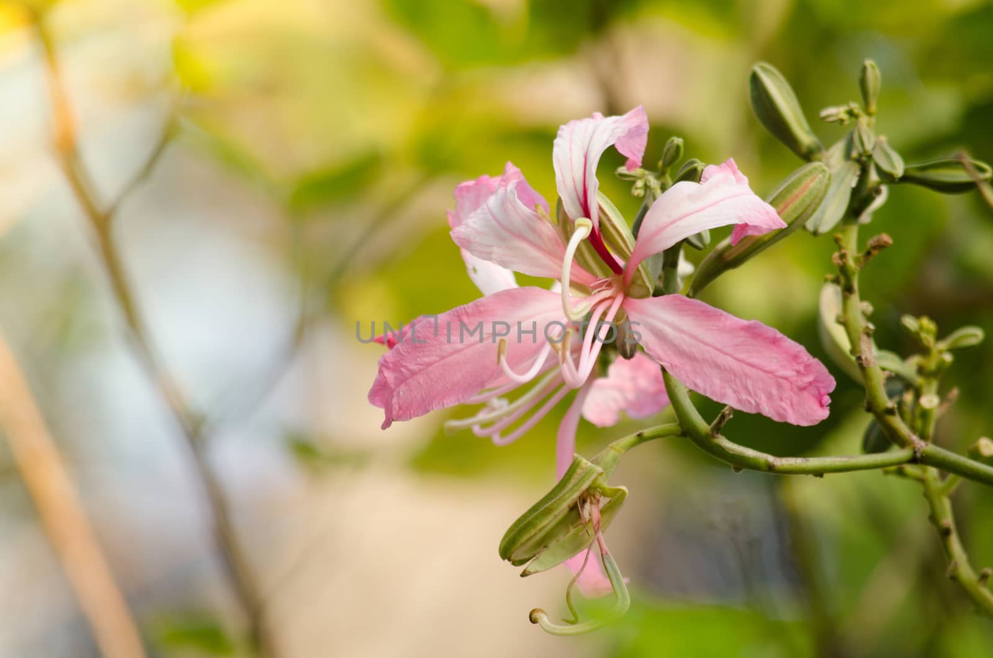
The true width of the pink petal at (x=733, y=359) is 17 mm.
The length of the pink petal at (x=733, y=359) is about 44 mm.
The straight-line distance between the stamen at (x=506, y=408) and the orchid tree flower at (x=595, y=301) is 36 mm.
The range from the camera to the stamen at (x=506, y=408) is 271 mm.
